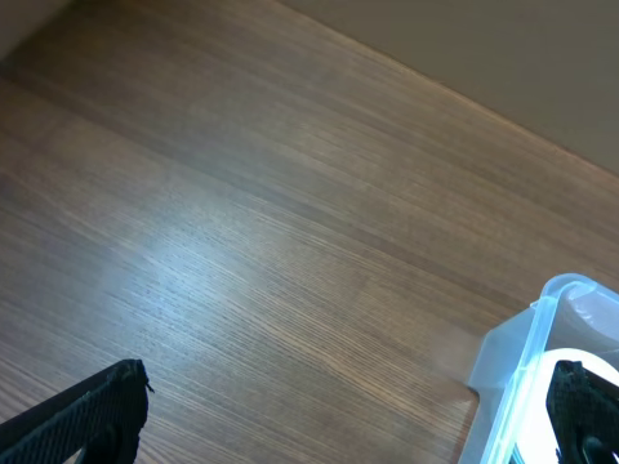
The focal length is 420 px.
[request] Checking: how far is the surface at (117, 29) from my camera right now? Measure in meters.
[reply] roughly 0.525 m
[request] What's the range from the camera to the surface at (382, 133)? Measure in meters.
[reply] roughly 0.492 m
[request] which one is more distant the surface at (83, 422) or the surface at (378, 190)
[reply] the surface at (378, 190)
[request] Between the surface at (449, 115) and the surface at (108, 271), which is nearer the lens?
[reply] the surface at (108, 271)
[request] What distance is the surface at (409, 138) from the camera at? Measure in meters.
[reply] roughly 0.492 m
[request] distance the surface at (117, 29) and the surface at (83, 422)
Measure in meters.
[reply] roughly 0.559 m
